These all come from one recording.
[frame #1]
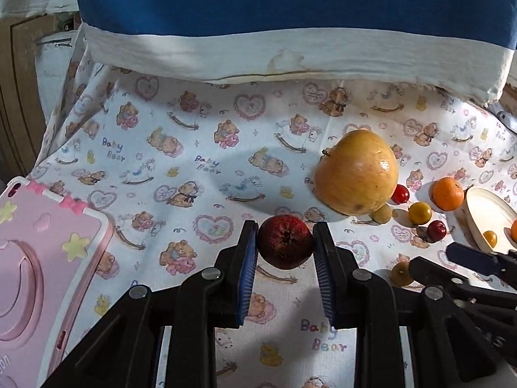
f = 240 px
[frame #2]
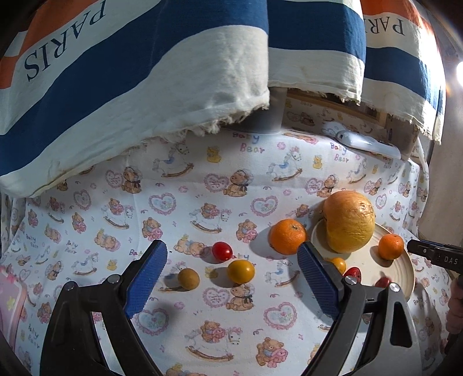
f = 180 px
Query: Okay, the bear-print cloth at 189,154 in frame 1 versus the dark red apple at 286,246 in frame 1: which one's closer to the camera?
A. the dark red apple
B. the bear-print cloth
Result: A
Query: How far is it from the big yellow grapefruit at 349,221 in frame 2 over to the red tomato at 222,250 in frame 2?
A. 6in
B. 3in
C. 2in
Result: A
